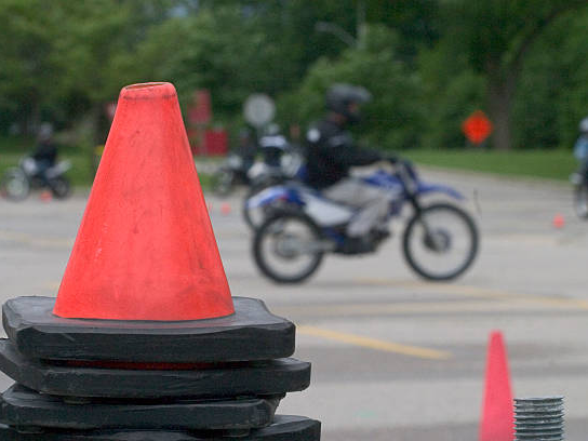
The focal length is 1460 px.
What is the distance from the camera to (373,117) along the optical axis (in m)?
72.0

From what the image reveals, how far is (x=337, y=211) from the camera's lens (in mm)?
13084

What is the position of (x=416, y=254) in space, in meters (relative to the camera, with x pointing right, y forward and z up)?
(1.12, 13.26, -0.31)

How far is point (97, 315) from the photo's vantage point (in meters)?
4.61

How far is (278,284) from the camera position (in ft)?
42.2

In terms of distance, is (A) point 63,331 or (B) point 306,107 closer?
(A) point 63,331

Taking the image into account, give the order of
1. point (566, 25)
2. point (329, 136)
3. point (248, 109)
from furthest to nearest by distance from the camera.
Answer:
point (566, 25) > point (248, 109) > point (329, 136)

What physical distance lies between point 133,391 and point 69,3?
50063 mm

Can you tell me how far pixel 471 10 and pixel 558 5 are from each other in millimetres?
5152

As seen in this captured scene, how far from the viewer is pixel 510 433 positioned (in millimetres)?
6014

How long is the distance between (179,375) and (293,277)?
864 cm

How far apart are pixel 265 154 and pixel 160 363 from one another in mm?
22679

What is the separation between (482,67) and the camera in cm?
5733

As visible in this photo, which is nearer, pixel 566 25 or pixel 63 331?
pixel 63 331

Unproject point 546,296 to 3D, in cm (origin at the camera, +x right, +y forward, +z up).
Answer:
(205, 1183, -62)

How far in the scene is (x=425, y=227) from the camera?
13.1m

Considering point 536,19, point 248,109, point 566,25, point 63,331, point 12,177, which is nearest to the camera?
point 63,331

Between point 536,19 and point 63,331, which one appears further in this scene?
point 536,19

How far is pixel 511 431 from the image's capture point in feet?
19.8

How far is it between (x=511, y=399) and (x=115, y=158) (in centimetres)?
235

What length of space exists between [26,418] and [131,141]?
0.99 m

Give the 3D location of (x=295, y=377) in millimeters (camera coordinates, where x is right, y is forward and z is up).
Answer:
(5, 4508, -486)

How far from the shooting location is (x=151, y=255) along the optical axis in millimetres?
4596
